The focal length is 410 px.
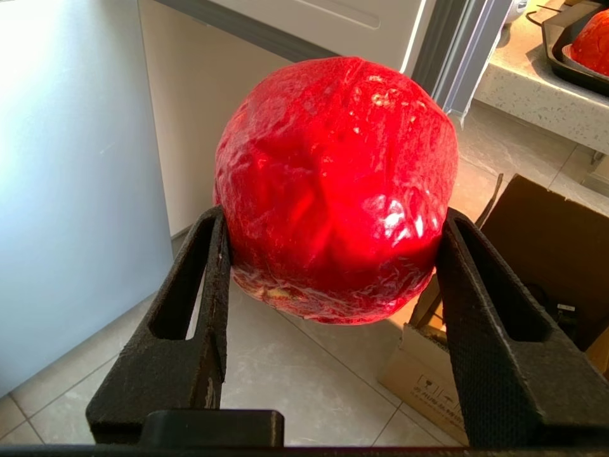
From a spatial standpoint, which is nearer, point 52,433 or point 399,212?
point 399,212

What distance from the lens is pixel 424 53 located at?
13.99 inches

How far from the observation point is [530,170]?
5.855ft

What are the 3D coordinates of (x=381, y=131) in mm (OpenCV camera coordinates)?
(17, -21, 91)

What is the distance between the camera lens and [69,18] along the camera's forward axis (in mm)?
597

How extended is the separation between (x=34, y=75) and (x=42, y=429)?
0.733 meters

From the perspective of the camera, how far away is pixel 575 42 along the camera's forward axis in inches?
16.53

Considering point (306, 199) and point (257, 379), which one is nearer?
point (306, 199)

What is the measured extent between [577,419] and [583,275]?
1.188 m

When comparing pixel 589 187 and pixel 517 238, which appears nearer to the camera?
pixel 517 238

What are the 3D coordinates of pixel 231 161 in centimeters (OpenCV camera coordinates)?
(-1.8, -1.6, 9.9)

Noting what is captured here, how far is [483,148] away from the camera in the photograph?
6.113ft

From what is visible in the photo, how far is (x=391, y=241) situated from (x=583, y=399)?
0.141ft

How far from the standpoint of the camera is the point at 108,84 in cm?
69.5

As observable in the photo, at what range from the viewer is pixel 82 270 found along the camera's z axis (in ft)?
2.851

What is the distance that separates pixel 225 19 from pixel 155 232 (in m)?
0.605

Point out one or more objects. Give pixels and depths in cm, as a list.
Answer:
- dark tray (563, 38): 45.0 cm
- cardboard box (577, 254): 102.4 cm

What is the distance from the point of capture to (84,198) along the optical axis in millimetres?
777
